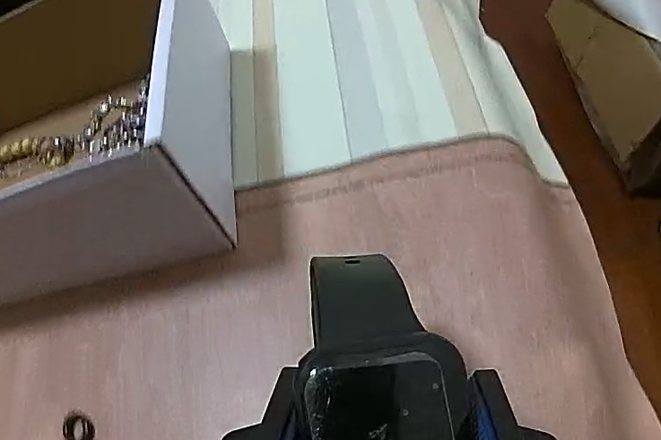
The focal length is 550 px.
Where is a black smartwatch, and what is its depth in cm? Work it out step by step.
Location: (384, 404)
Opposite edges: (296, 405), (468, 395)
Apparent span = √((468 - 296)² + (405 - 395)²) = 172 px
Actual span ≈ 3.3 cm
Distance from the camera = focal length · actual span / apparent span = 550 · 3.3 / 172 = 10.6 cm
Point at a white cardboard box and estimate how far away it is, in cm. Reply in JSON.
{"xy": [134, 211], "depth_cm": 17.3}
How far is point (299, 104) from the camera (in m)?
0.240
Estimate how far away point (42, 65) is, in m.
0.234
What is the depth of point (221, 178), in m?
0.204
